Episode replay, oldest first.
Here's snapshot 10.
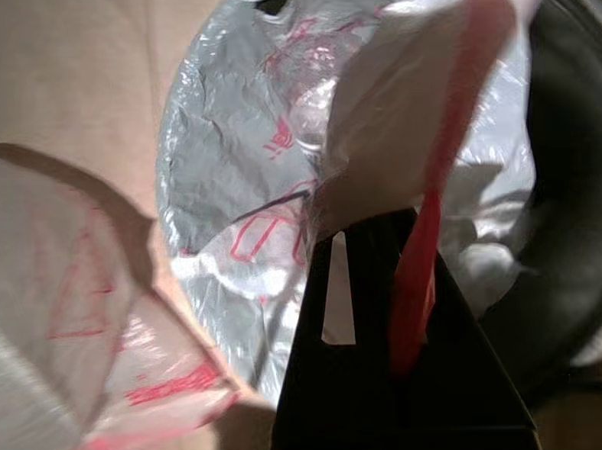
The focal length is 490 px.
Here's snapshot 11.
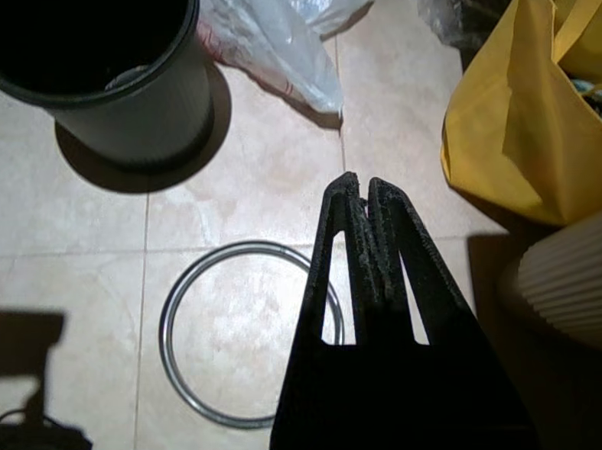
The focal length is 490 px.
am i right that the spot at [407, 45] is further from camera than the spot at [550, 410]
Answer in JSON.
{"answer": true}
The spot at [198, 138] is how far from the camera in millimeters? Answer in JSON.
{"answer_mm": 742}
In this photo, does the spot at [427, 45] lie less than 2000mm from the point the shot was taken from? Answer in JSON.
{"answer": true}
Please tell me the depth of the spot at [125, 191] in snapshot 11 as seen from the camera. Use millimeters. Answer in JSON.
{"answer_mm": 771}
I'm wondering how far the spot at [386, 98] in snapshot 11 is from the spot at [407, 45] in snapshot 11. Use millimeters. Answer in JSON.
{"answer_mm": 110}
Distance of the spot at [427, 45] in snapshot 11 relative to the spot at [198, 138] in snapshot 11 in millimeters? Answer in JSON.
{"answer_mm": 421}
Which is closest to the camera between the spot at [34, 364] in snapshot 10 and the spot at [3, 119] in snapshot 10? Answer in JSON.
{"answer": "spot at [34, 364] in snapshot 10"}
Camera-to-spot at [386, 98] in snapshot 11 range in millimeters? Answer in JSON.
{"answer_mm": 804}
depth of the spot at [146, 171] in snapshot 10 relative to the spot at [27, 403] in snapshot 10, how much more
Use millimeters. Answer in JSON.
{"answer_mm": 113}
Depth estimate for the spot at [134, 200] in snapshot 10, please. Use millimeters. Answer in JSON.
{"answer_mm": 585}
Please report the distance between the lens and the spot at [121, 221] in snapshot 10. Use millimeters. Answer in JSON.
{"answer_mm": 594}
